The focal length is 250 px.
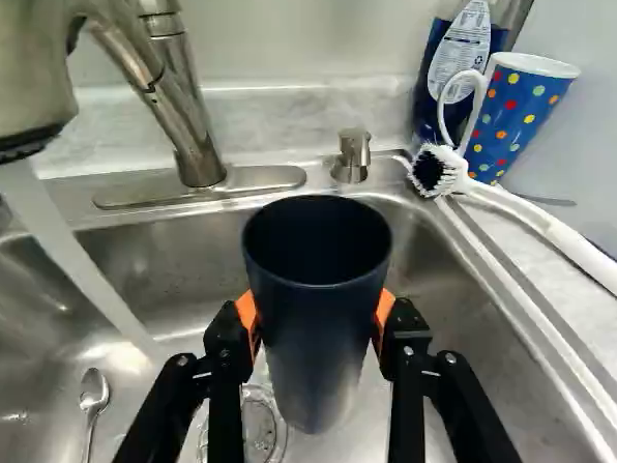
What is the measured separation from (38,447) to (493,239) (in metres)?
0.589

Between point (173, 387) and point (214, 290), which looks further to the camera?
point (214, 290)

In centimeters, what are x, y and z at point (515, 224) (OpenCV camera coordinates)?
(25.2, -0.9, 29.5)

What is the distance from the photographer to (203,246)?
0.330 m

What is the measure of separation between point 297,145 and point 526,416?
414mm

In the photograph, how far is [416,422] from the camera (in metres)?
0.088

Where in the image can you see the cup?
[321, 327]

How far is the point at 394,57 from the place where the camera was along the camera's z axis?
370 millimetres

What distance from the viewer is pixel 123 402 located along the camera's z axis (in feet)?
1.080

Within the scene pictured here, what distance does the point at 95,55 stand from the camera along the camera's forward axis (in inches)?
11.81

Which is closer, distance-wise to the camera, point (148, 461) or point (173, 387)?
point (148, 461)

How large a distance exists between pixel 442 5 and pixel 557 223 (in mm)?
301

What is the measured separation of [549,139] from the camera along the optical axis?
11.38 inches

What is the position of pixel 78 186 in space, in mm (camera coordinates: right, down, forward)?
(-302, -58, 330)

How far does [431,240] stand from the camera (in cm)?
30.3

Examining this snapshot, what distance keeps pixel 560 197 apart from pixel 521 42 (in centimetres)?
20.6

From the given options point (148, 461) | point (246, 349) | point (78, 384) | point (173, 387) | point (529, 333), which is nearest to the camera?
point (148, 461)

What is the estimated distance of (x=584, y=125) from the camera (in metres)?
0.255
